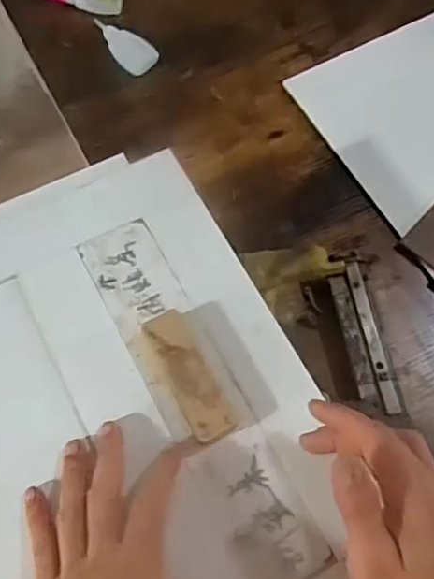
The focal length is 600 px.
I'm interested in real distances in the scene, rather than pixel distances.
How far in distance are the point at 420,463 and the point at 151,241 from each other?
250mm

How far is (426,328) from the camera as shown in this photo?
599mm

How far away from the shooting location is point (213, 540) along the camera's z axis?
15.14 inches

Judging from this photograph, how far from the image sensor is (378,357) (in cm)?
55.9

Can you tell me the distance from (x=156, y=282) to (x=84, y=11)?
0.444 m

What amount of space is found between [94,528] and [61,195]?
0.270 m

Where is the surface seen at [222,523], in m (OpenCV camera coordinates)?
(0.003, 0.153, 0.389)

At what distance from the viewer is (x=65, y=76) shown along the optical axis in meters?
0.701

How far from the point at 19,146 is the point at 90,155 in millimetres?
81

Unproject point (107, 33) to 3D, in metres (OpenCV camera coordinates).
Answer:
(-0.132, -0.307, 0.718)

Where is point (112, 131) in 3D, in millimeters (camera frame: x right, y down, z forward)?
(-119, -179, 678)

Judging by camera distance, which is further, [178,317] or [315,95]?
[315,95]

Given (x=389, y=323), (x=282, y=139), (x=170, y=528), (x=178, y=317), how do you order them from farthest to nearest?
(x=282, y=139)
(x=389, y=323)
(x=178, y=317)
(x=170, y=528)

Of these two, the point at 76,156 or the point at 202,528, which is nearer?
the point at 202,528

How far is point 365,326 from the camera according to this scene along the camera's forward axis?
0.572 meters

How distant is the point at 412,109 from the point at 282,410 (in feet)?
1.429

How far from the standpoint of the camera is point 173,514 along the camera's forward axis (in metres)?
0.389

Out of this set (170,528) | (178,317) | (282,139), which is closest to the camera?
(170,528)

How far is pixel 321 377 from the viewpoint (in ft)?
1.856

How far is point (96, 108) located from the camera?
68.8 centimetres

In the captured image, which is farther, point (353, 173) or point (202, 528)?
point (353, 173)

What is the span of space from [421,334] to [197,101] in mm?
360

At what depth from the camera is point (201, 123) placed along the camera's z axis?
69.2 centimetres
